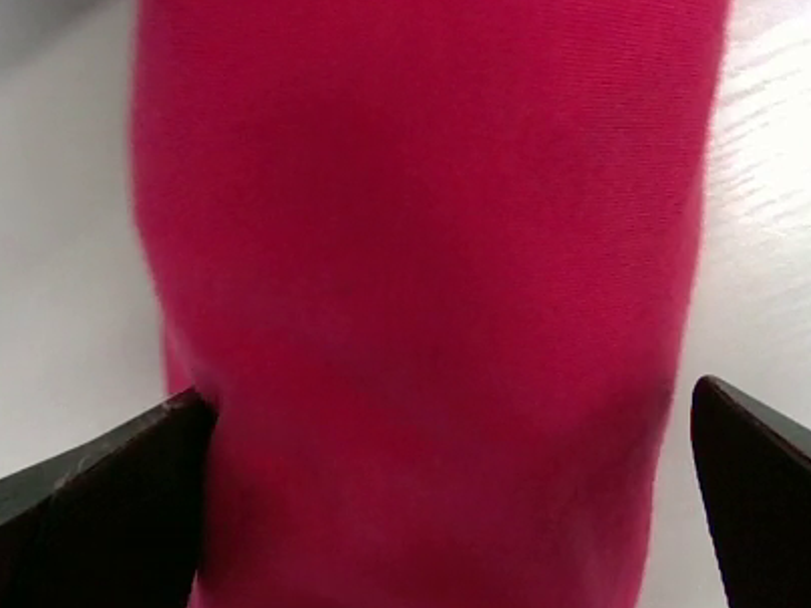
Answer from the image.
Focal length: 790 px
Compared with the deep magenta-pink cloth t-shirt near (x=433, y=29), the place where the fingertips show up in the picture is lower.
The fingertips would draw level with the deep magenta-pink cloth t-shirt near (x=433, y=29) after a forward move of 0.023 m.
